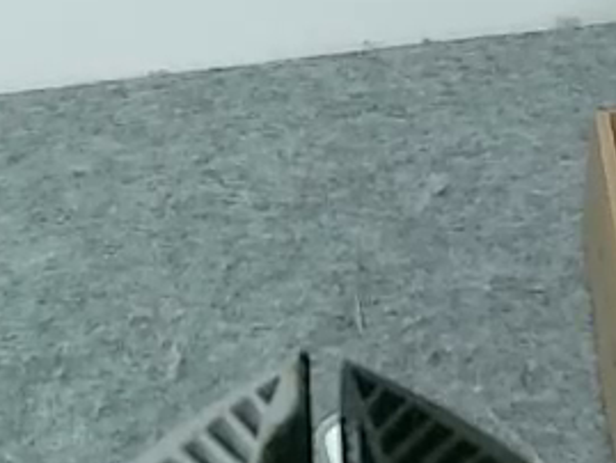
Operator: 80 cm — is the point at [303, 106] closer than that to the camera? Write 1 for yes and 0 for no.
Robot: 1
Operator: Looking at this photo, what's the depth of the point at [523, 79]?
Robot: ~46.7 cm
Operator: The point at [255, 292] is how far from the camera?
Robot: ~36.7 cm
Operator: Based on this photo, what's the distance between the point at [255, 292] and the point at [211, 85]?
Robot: ~14.1 cm
